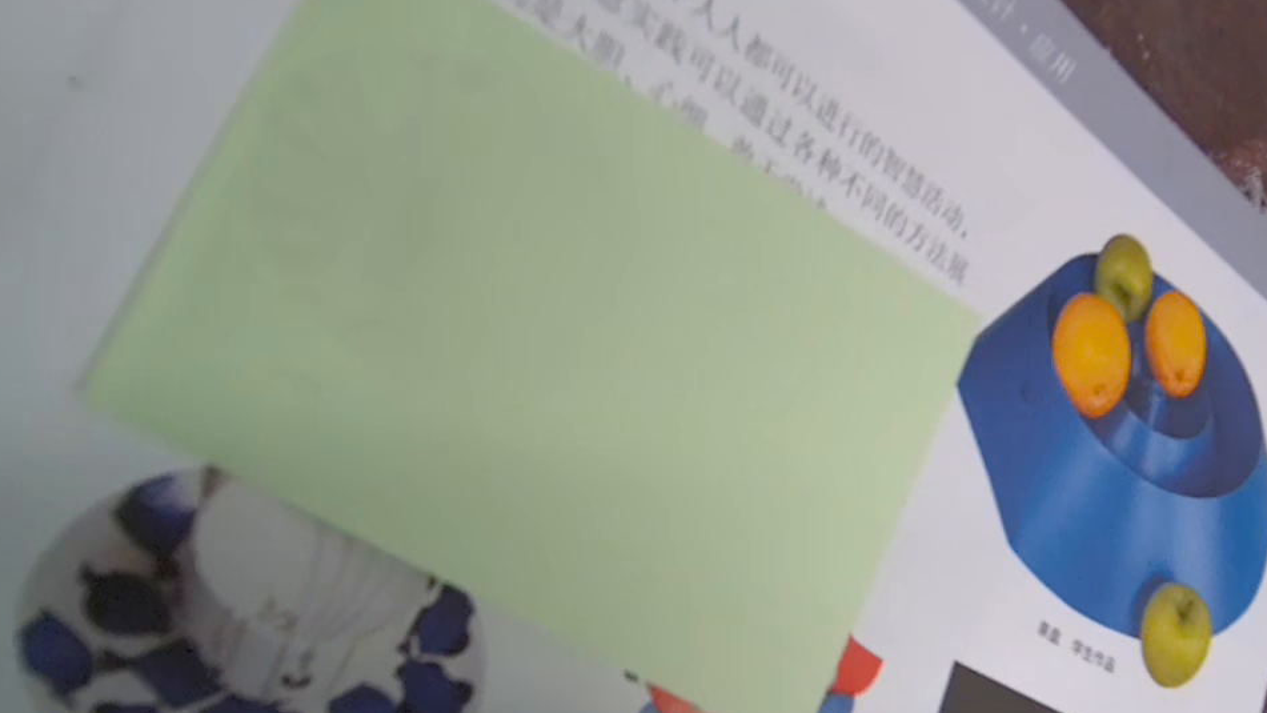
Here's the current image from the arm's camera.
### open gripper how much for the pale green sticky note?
Approx. 6 centimeters

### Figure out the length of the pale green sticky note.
Approx. 9 centimeters

